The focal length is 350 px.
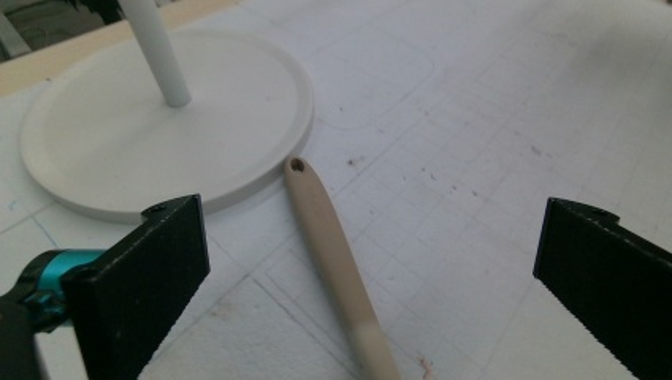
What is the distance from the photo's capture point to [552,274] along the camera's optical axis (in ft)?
0.28

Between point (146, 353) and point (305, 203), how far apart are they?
5.73 inches

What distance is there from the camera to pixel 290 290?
0.625 ft

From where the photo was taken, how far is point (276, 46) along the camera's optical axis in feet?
1.04

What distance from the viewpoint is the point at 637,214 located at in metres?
0.23

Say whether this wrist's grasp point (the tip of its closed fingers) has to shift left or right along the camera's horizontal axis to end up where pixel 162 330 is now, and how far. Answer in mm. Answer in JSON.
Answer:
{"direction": "left", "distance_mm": 46}

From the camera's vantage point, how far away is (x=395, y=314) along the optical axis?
18.6 cm

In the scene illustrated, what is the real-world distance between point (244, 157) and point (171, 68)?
0.268ft

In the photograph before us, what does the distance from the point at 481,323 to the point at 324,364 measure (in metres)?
0.09

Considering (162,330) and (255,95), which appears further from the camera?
(255,95)

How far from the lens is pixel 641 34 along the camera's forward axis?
1.278ft

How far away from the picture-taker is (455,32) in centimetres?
37.0

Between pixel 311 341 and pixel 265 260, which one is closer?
pixel 311 341

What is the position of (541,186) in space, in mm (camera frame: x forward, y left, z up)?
(246, -147, 3)

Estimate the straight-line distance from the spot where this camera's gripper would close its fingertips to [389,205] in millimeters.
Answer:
118

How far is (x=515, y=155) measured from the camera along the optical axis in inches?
10.35

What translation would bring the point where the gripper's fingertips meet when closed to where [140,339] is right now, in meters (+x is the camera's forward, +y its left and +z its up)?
(-0.048, 0.047, -0.021)

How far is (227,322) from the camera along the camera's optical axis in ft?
0.58

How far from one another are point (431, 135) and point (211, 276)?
18.9 centimetres

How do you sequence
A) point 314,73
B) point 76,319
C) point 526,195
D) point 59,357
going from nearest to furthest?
1. point 76,319
2. point 59,357
3. point 526,195
4. point 314,73

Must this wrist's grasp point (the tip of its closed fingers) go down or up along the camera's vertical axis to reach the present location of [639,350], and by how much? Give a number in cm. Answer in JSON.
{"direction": "down", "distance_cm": 2.3}

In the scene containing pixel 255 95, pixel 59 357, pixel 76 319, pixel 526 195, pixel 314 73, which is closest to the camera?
pixel 76 319

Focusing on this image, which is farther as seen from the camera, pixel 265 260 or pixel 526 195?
pixel 526 195

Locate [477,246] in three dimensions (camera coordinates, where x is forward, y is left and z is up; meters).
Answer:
(0.214, -0.088, -0.035)

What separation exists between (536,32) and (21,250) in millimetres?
491

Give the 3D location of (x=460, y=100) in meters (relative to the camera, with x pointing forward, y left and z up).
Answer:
(0.300, -0.108, 0.078)

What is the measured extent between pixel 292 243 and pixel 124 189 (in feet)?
0.36
